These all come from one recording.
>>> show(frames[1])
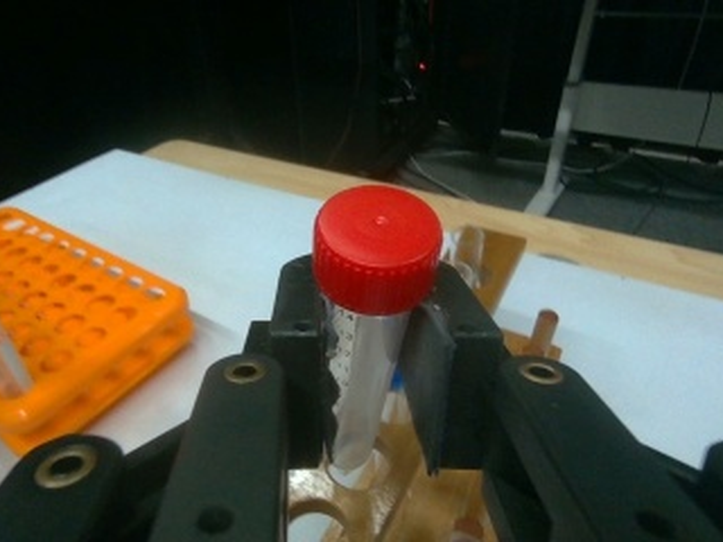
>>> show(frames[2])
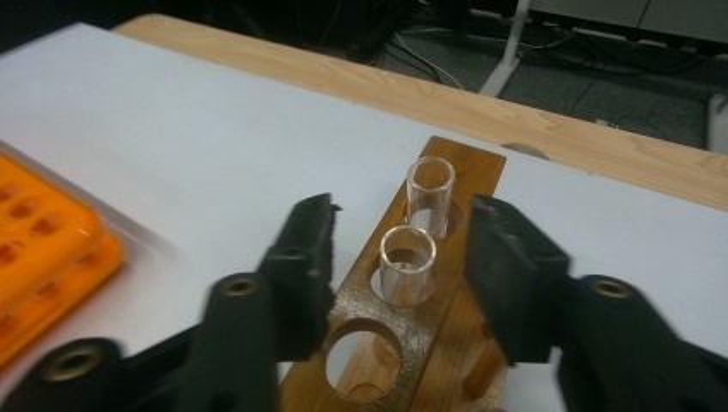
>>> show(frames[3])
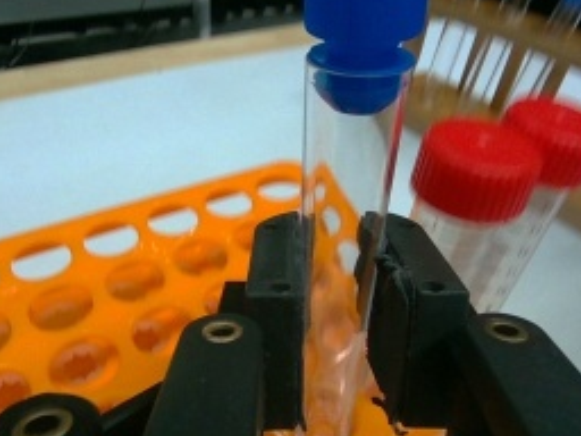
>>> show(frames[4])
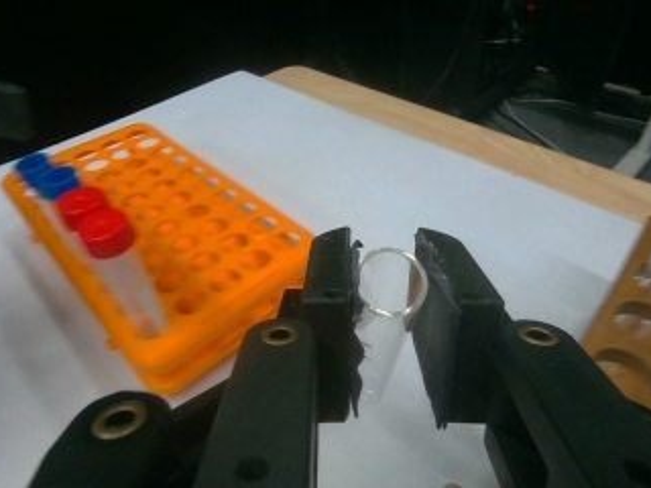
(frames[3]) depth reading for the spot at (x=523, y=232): 10.7 cm
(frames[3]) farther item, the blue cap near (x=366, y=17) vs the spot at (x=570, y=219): the spot at (x=570, y=219)
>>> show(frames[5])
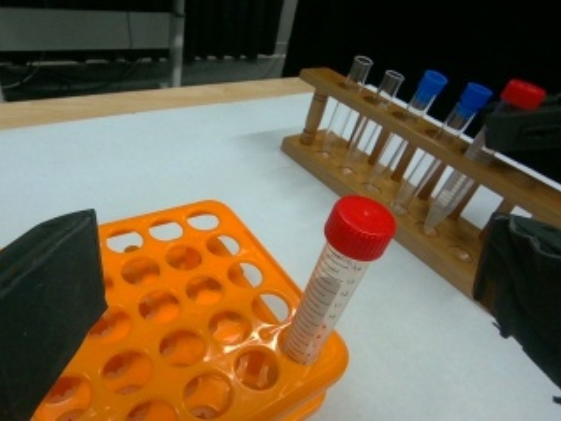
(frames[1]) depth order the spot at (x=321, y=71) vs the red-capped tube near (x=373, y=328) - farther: the spot at (x=321, y=71)
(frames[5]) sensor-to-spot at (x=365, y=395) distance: 20.7 cm
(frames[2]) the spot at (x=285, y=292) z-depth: 7.4 cm
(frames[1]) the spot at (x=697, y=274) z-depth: 42.1 cm
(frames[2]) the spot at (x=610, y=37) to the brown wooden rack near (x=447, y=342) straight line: 203.4 cm
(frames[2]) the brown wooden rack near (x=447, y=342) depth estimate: 17.9 cm
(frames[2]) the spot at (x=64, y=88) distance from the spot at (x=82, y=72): 3.0 cm
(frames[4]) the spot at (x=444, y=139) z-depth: 48.3 cm
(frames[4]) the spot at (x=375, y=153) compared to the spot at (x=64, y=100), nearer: the spot at (x=375, y=153)
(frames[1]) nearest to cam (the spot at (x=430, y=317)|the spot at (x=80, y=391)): the spot at (x=430, y=317)
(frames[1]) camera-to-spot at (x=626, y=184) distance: 180.9 cm
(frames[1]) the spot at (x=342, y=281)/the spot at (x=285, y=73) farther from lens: the spot at (x=285, y=73)
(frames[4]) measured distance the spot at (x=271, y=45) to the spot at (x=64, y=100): 72.2 cm
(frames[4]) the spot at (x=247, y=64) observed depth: 140.5 cm
